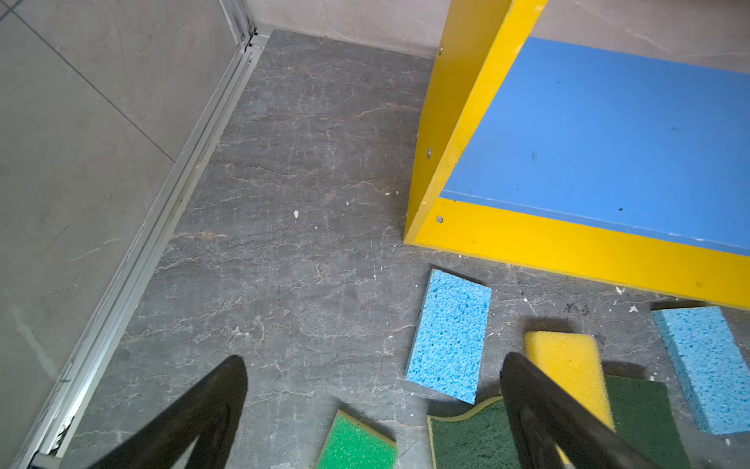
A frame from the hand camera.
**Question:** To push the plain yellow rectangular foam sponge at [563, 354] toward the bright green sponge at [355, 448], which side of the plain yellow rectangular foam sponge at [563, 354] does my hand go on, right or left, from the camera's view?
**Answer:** right

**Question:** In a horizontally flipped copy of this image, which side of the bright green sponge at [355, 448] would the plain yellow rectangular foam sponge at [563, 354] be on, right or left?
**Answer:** left

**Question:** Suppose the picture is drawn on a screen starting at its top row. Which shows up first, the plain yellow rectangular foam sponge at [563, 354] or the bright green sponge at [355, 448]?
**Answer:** the plain yellow rectangular foam sponge

